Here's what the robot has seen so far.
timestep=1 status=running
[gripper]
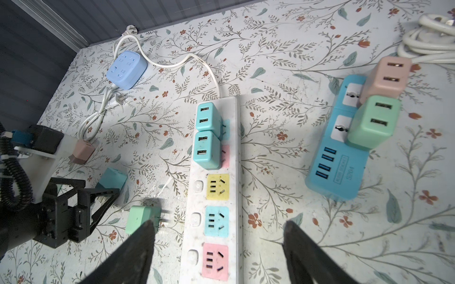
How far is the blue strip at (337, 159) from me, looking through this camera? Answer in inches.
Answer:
The depth is 7.6 inches.
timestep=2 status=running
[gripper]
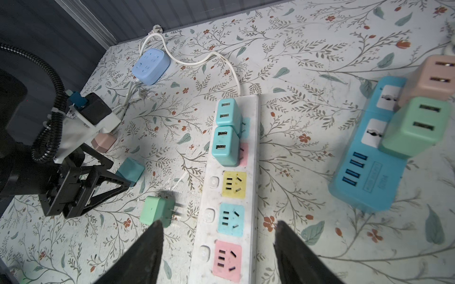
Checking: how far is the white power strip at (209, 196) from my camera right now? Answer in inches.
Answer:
Maybe 9.1 inches.
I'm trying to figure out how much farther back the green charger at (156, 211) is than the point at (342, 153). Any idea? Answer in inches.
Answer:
Around 1.5 inches, I think.
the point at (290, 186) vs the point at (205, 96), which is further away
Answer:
The point at (205, 96) is the farther one.
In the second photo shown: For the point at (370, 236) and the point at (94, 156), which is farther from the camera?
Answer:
The point at (94, 156), by depth.
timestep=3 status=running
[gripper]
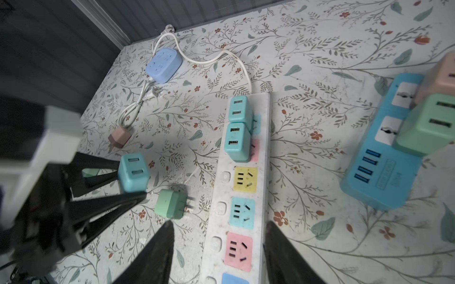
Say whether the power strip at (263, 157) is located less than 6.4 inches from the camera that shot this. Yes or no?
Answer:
No
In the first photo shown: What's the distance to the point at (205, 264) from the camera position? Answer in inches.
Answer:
Roughly 7.9 inches from the viewpoint.
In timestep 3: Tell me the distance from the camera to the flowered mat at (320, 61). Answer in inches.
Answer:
The camera is 11.4 inches from the flowered mat at (320, 61).
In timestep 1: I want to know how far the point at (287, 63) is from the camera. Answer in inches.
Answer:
It's 11.9 inches away.
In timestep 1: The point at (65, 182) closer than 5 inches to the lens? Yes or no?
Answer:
No
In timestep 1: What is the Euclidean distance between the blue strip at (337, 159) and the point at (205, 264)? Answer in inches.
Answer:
approx 7.9 inches
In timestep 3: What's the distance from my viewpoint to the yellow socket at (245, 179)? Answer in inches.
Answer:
Roughly 9.1 inches.
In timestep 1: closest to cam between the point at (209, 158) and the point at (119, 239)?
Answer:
Pretty sure it's the point at (209, 158).
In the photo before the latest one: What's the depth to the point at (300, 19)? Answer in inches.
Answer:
About 13.4 inches.
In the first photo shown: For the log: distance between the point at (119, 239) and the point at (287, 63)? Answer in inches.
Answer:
Straight line: 16.9 inches.
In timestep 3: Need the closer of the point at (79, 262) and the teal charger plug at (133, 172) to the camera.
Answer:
The teal charger plug at (133, 172) is nearer.
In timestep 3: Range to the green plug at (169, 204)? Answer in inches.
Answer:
10.6 inches or so.
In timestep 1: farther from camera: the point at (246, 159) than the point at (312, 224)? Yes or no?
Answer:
Yes
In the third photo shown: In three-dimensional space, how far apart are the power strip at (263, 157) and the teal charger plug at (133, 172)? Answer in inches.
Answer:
Just about 6.8 inches.
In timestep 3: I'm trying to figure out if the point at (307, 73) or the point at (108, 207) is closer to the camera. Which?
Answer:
The closer one is the point at (108, 207).
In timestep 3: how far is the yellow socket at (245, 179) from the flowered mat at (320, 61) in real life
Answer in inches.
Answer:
Looks like 9.6 inches.
